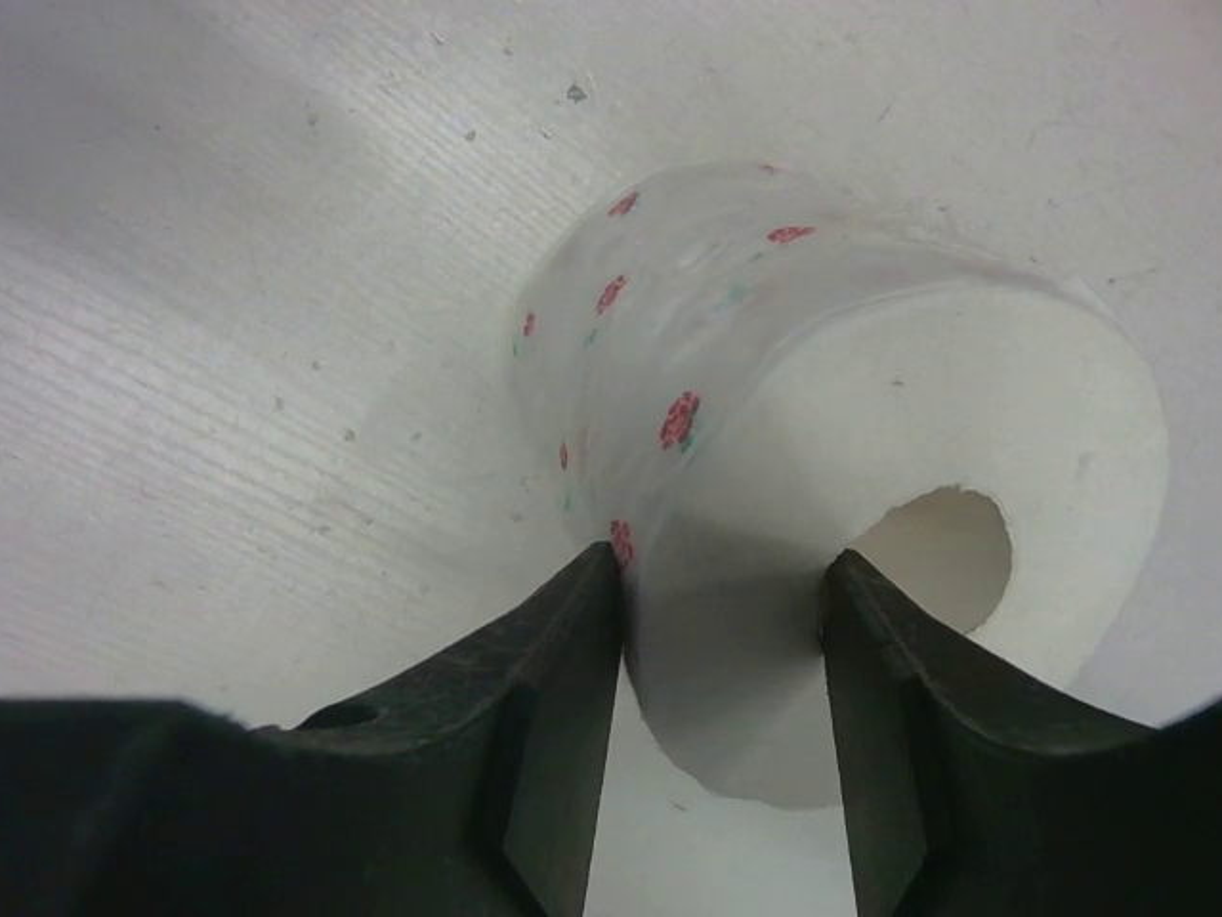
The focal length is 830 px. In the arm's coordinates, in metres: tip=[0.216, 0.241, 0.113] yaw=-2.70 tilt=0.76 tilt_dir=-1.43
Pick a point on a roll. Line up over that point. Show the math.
Roll: pixel (806, 386)
Going straight down, the gripper lands at: (719, 558)
Error right in the image ≈ 0.010 m
Error up in the image ≈ 0.032 m
Image right, in the arm's axes = (cos(yaw), sin(yaw)) = (cos(-2.70), sin(-2.70)) = (-0.904, -0.427)
Image up, in the arm's axes = (-sin(yaw), cos(yaw)) = (0.427, -0.904)
Move = error right × image right + error up × image up = 0.010 × (-0.904, -0.427) + 0.032 × (0.427, -0.904) = (0.005, -0.033) m
New position = tip + move = (0.216, 0.241) + (0.005, -0.033) = (0.221, 0.208) m
Length of the move = √(0.005² + (-0.033)²) = 0.033 m
Lined up already (within 0.02 m)? 0.033 ≥ 0.02, so no
